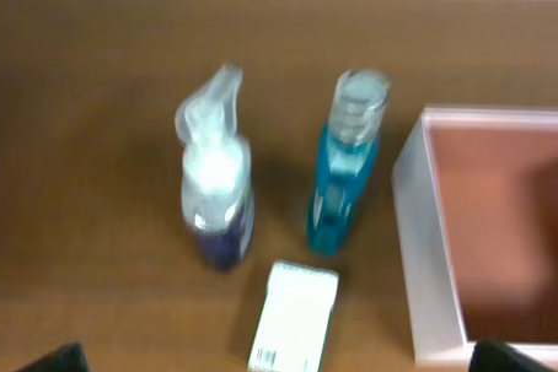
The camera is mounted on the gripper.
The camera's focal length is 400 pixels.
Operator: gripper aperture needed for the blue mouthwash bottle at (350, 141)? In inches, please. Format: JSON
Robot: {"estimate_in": 1.4}
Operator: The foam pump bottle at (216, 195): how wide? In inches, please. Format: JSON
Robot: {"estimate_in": 1.8}
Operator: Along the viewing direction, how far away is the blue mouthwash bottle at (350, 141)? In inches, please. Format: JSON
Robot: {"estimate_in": 9.7}
